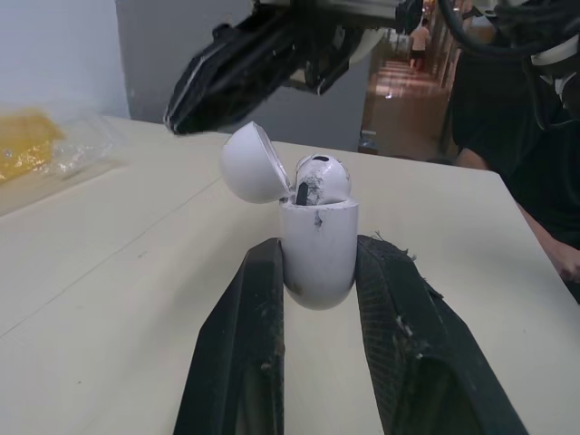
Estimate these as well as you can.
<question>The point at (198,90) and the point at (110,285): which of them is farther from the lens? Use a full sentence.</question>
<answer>When the point at (198,90) and the point at (110,285) are compared by camera distance, the farther is the point at (110,285).</answer>
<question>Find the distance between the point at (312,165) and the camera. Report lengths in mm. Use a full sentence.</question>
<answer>Looking through the camera, the point at (312,165) is about 91 millimetres away.</answer>
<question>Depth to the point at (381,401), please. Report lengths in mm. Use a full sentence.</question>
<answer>Along the camera's viewing axis, the point at (381,401) is 71 millimetres out.</answer>
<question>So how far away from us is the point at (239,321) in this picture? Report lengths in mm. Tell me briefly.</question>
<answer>The point at (239,321) sits 66 millimetres from the camera.</answer>
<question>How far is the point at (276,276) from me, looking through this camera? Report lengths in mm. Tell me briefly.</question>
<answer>The point at (276,276) sits 78 millimetres from the camera.</answer>
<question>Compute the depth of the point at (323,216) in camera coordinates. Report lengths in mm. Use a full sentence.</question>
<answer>The photo places the point at (323,216) at a depth of 80 millimetres.</answer>
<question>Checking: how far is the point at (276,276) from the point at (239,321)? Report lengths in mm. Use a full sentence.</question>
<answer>Going straight from the point at (276,276) to the point at (239,321) covers 15 millimetres.</answer>
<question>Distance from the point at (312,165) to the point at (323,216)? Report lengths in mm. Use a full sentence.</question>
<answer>From the point at (323,216) to the point at (312,165) it is 17 millimetres.</answer>
